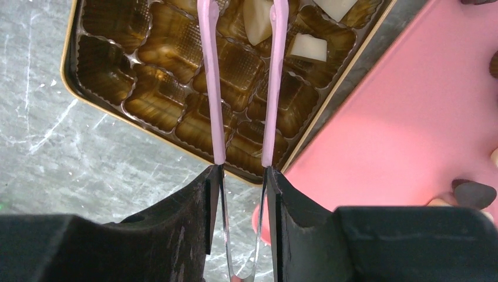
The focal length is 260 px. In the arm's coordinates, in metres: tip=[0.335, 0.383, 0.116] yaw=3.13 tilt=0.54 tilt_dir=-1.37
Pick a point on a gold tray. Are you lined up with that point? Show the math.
Gold tray: pixel (149, 32)
Going straight down, the gripper lands at: (259, 129)
Offset right in the picture ≈ -0.074 m
Offset up in the picture ≈ 0.078 m
Picture right, in the arm's axes = (cos(yaw), sin(yaw)) = (cos(3.13), sin(3.13)) = (-1.000, 0.012)
Picture up, in the arm's axes = (-sin(yaw), cos(yaw)) = (-0.012, -1.000)
Move = offset right × picture right + offset up × picture up = -0.074 × (-1.000, 0.012) + 0.078 × (-0.012, -1.000) = (0.073, -0.079) m
Target = tip + move = (0.335, 0.383) + (0.073, -0.079) = (0.408, 0.304) m
Length of the move = √(0.073² + (-0.079)²) = 0.108 m
Lined up (within 0.02 m)? 0.108 ≥ 0.02, so no
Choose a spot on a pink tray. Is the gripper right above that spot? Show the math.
Pink tray: pixel (407, 139)
Going straight down, the gripper lands at: (259, 129)
Offset right in the picture ≈ 0.135 m
Offset up in the picture ≈ -0.010 m
Picture right, in the arm's axes = (cos(yaw), sin(yaw)) = (cos(3.13), sin(3.13)) = (-1.000, 0.012)
Picture up, in the arm's axes = (-sin(yaw), cos(yaw)) = (-0.012, -1.000)
Move = offset right × picture right + offset up × picture up = 0.135 × (-1.000, 0.012) + (-0.010) × (-0.012, -1.000) = (-0.135, 0.012) m
Target = tip + move = (0.335, 0.383) + (-0.135, 0.012) = (0.200, 0.395) m
Length of the move = √((-0.135)² + 0.012²) = 0.136 m
Lined up (within 0.02 m)? 0.136 ≥ 0.02, so no
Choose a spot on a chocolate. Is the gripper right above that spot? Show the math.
Chocolate: pixel (474, 194)
Going straight down, the gripper lands at: (259, 129)
Offset right in the picture ≈ 0.196 m
Offset up in the picture ≈ -0.055 m
Picture right, in the arm's axes = (cos(yaw), sin(yaw)) = (cos(3.13), sin(3.13)) = (-1.000, 0.012)
Picture up, in the arm's axes = (-sin(yaw), cos(yaw)) = (-0.012, -1.000)
Move = offset right × picture right + offset up × picture up = 0.196 × (-1.000, 0.012) + (-0.055) × (-0.012, -1.000) = (-0.195, 0.057) m
Target = tip + move = (0.335, 0.383) + (-0.195, 0.057) = (0.140, 0.440) m
Length of the move = √((-0.195)² + 0.057²) = 0.203 m
Lined up (within 0.02 m)? 0.203 ≥ 0.02, so no
